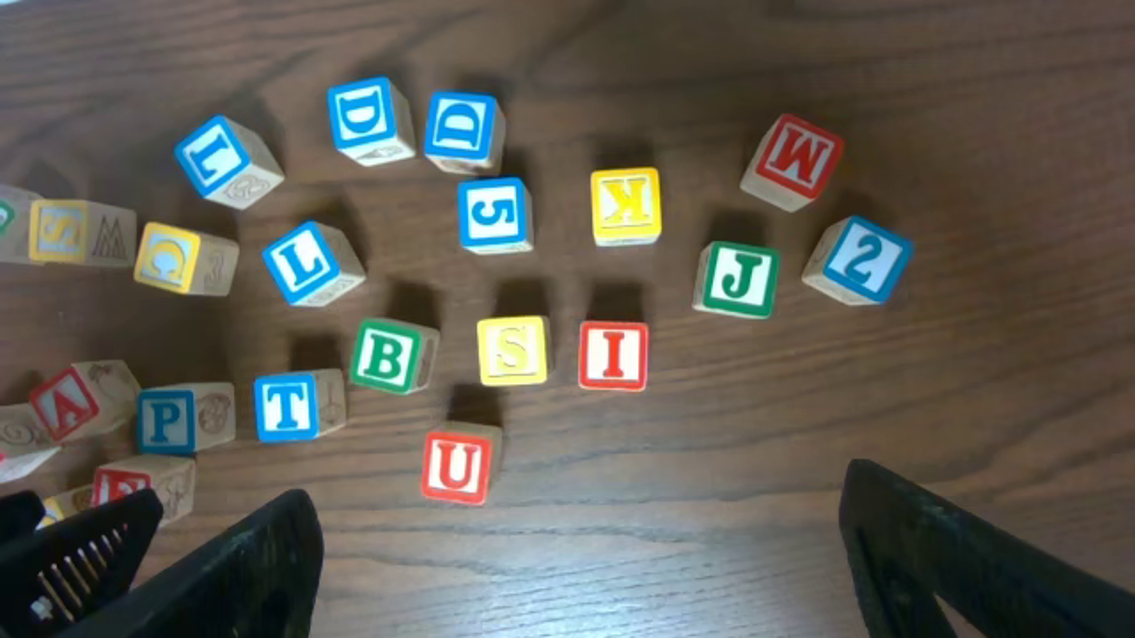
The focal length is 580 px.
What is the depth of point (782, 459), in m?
0.278
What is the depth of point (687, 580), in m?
0.281
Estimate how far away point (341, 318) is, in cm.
29.9
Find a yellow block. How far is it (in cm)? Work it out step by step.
Location: (515, 335)
Endpoints: (478, 353), (546, 349)
Apparent size = sqrt((546 - 478)**2 + (353 - 349)**2) = 68 px
Actual size ~ 3.1 cm
Depth = focal length * actual size / apparent size = 580 * 3.1 / 68 = 26.4 cm
